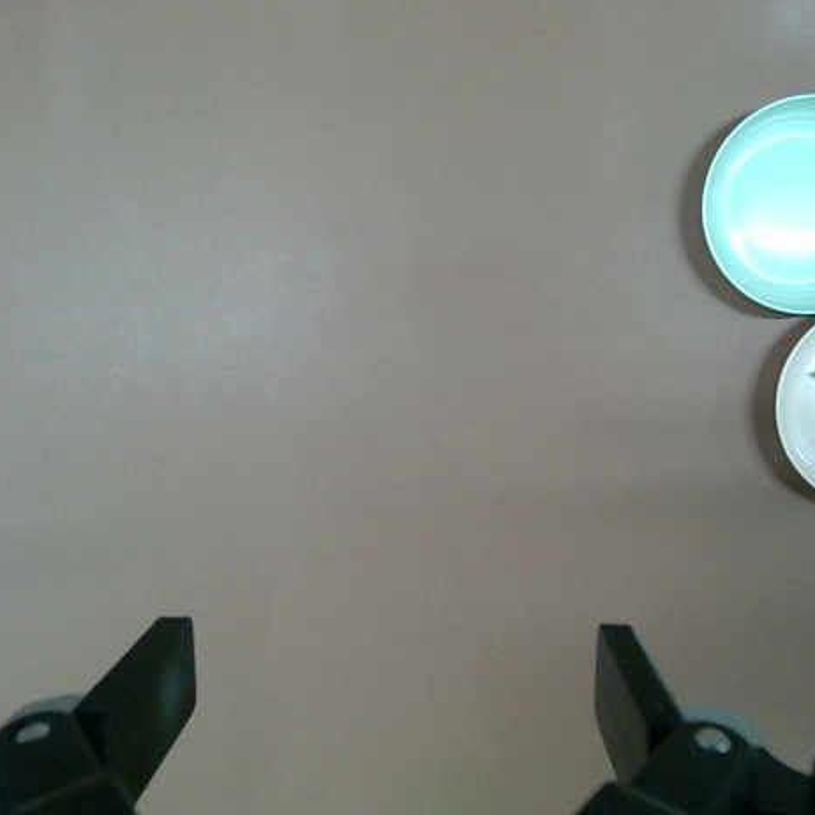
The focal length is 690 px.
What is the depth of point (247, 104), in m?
0.646
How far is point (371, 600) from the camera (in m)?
0.684
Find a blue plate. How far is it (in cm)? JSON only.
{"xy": [812, 193], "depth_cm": 63.7}
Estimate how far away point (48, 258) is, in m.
0.660
